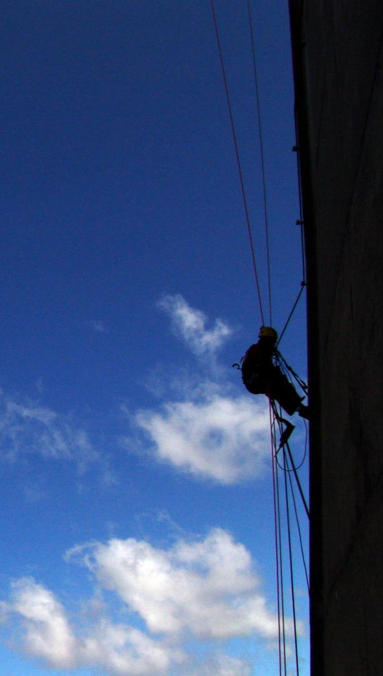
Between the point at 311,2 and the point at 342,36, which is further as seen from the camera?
the point at 311,2

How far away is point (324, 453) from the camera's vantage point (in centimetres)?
600

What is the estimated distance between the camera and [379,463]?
11.4 feet

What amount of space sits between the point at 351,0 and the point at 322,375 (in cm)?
309

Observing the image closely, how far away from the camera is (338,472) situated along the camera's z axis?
5.03 metres

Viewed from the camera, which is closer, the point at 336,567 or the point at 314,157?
the point at 336,567

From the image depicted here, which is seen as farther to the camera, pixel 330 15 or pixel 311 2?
pixel 311 2

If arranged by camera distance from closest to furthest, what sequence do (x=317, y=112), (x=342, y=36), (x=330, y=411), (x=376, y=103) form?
(x=376, y=103) → (x=342, y=36) → (x=330, y=411) → (x=317, y=112)

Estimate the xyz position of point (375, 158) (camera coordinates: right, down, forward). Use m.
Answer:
(0.97, -0.94, 3.60)

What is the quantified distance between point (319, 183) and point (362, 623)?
4063mm

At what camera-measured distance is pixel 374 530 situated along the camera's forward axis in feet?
11.9

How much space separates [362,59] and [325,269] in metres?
2.38

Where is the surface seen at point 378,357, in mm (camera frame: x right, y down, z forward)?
(970, 103, 3541)

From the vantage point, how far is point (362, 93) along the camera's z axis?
3928mm

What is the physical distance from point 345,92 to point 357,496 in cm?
269

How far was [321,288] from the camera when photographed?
20.9 ft

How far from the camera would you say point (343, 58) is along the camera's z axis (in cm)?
475

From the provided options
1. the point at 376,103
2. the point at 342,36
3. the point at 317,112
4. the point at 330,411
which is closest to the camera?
the point at 376,103

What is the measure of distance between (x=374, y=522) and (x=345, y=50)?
308 centimetres

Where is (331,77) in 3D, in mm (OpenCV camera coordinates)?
(1122, -2085, 5484)

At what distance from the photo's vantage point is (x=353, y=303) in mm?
4426

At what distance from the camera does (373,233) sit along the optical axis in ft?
12.1

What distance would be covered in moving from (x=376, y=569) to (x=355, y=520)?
648 mm
